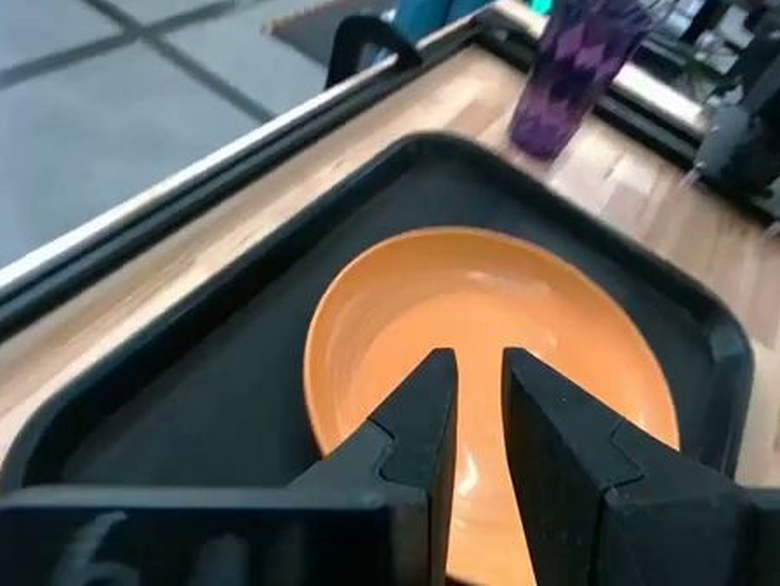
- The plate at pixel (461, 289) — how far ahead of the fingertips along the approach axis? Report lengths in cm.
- Around 30.2 cm forward.
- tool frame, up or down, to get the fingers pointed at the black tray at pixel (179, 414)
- Shift down.
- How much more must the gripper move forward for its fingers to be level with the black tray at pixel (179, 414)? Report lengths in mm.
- About 175 mm, forward only.
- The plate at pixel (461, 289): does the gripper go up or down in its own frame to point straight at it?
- Shift down.
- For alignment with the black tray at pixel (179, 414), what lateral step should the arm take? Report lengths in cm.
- Around 15.4 cm left.
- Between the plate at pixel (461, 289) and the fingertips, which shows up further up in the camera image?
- The plate at pixel (461, 289) is further up in the camera image.
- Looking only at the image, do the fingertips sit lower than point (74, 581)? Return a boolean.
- False.
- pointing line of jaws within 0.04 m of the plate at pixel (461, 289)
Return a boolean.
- False
